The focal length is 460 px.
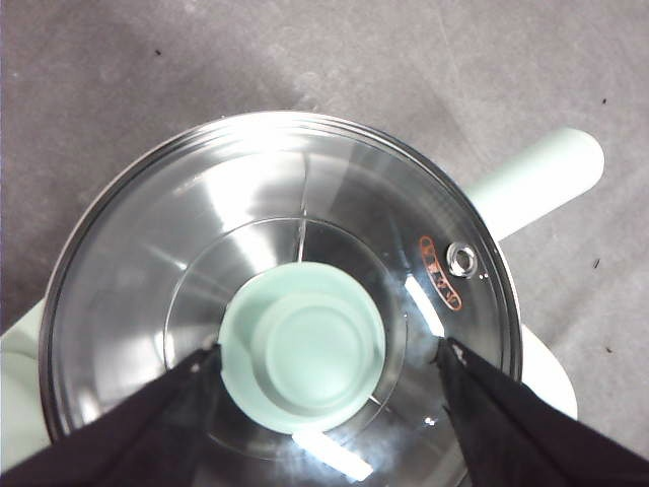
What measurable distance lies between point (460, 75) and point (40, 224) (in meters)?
0.30

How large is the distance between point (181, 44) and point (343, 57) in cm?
10.9

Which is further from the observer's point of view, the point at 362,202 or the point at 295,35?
the point at 295,35

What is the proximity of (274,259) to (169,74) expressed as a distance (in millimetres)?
195

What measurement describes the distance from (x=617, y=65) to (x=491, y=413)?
371mm

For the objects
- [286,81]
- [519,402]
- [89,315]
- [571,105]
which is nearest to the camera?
[519,402]

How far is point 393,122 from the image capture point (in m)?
0.32

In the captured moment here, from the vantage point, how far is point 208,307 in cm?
17.0

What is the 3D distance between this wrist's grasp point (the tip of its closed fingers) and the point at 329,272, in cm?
2.3

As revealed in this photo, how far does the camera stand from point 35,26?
29.2cm

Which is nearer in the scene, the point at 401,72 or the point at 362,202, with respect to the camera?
the point at 362,202

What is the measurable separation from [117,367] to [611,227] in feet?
1.11

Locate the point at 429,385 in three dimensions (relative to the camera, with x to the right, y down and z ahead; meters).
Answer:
(0.037, 0.053, 0.173)

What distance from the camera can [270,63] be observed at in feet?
1.03

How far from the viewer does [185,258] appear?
16.7cm

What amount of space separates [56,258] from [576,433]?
0.950ft

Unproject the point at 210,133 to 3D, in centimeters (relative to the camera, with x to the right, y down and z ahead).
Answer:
(-4.0, -3.7, 15.3)

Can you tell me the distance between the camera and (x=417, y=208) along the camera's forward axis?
16.6cm

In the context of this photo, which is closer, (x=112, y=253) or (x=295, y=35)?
(x=112, y=253)

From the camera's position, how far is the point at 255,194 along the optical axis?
0.17m

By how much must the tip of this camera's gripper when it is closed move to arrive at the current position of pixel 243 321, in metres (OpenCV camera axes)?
(-0.026, -0.008, 0.006)

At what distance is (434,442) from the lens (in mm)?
170

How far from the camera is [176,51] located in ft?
1.00

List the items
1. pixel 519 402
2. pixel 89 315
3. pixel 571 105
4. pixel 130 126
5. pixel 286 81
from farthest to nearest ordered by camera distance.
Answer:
pixel 571 105 → pixel 286 81 → pixel 130 126 → pixel 89 315 → pixel 519 402

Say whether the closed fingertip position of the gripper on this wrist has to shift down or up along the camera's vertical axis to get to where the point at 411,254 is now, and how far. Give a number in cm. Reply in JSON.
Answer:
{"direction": "up", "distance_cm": 2.6}

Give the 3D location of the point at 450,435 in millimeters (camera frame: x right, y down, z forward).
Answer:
(43, 70, 169)

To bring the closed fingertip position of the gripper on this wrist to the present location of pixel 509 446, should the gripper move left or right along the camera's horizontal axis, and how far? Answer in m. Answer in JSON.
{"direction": "right", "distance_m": 0.031}
